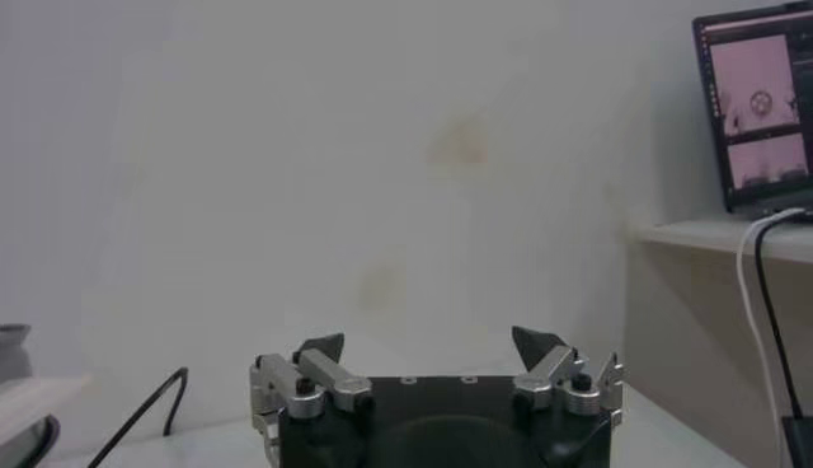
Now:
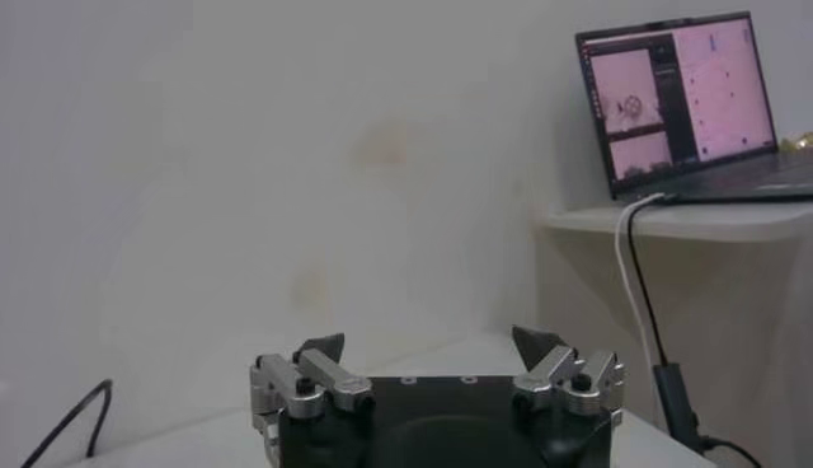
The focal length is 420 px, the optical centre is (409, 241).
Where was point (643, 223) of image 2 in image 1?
[775, 243]
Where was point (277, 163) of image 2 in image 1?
[354, 158]
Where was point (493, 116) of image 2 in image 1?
[586, 113]
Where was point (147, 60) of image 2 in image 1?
[235, 53]
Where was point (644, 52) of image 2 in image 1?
[780, 39]
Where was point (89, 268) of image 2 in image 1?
[173, 256]
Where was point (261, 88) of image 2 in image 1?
[342, 81]
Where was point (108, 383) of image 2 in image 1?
[184, 371]
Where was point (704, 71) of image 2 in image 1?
out of view
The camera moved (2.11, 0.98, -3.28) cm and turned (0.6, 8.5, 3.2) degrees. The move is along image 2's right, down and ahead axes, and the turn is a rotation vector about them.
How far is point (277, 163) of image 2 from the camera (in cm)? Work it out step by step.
Match in image 1: (354, 158)
Lens distortion: small
Without the rotation = (354, 158) rotated by (-0.6, -8.5, -3.2) degrees = (284, 165)
Parallax in x = 284 - 277 = 7 px, too small to triangulate
Depth by eye ~ 59.5 cm
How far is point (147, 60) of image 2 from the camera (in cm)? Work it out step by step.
Match in image 1: (235, 53)
Lens distortion: small
Without the rotation = (235, 53) rotated by (-0.6, -8.5, -3.2) degrees = (146, 56)
Parallax in y = 56 - 60 = -4 px, too small to triangulate
Depth by eye ~ 54.1 cm
